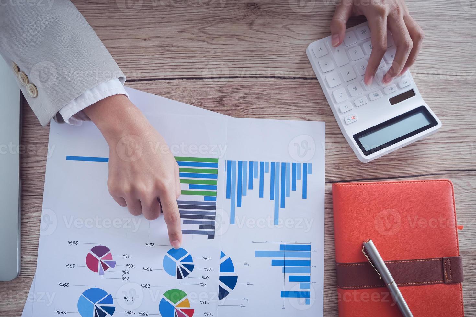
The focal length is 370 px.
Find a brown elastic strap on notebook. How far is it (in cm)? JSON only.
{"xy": [401, 273], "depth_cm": 42.0}
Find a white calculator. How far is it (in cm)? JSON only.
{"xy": [373, 103], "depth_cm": 44.6}
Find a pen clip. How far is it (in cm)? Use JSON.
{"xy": [370, 261], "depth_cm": 41.7}
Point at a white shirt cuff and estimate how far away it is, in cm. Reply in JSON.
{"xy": [89, 99], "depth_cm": 40.1}
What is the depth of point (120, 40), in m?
0.451
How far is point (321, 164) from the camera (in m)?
0.451
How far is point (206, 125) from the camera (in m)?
0.450
